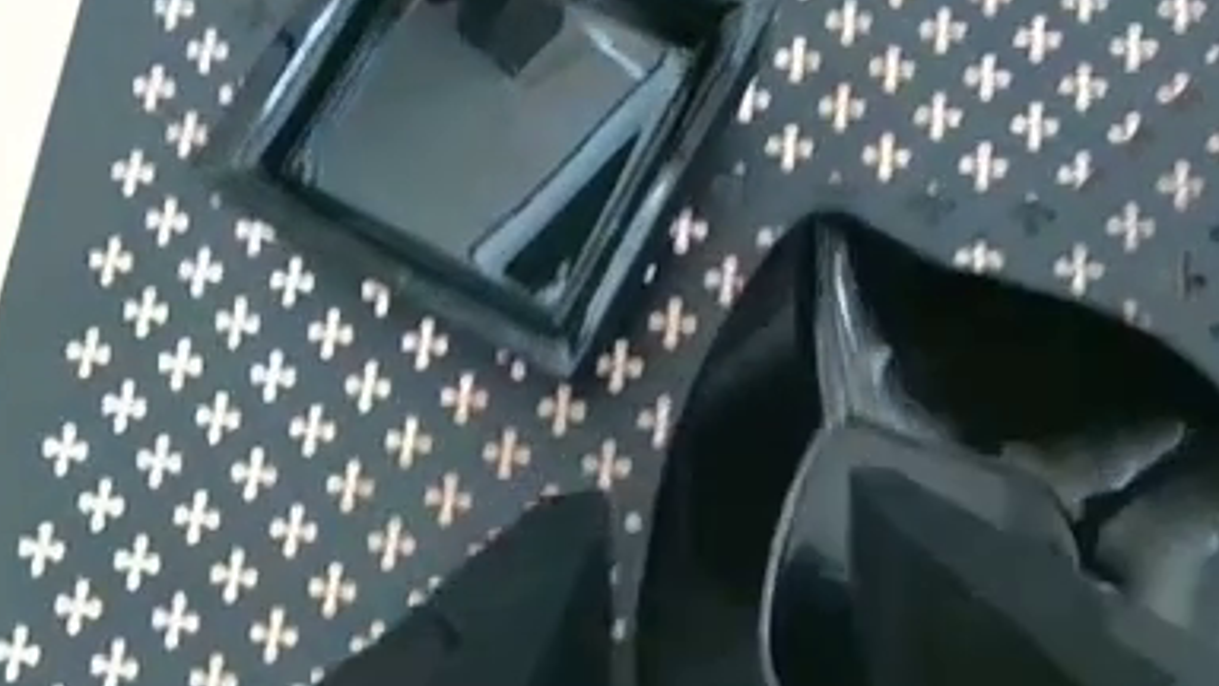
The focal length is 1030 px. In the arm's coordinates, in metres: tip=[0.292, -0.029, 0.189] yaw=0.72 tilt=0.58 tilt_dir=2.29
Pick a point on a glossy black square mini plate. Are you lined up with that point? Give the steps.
Glossy black square mini plate: at (499, 74)
Going straight down, the gripper lands at: (698, 517)
Gap right in the image ≈ -0.028 m
Gap up in the image ≈ 0.065 m
Image right, in the arm's axes = (cos(yaw), sin(yaw)) = (cos(0.72), sin(0.72)) = (0.752, 0.659)
Image up, in the arm's axes = (-sin(yaw), cos(yaw)) = (-0.659, 0.752)
Move = gap right × image right + gap up × image up = -0.028 × (0.752, 0.659) + 0.065 × (-0.659, 0.752) = (-0.064, 0.030) m
Target = tip + move = (0.292, -0.029) + (-0.064, 0.030) = (0.228, 0.001) m
Length of the move = √((-0.064)² + 0.030²) = 0.071 m
Lined up (within 0.02 m)? 0.071 ≥ 0.02, so no
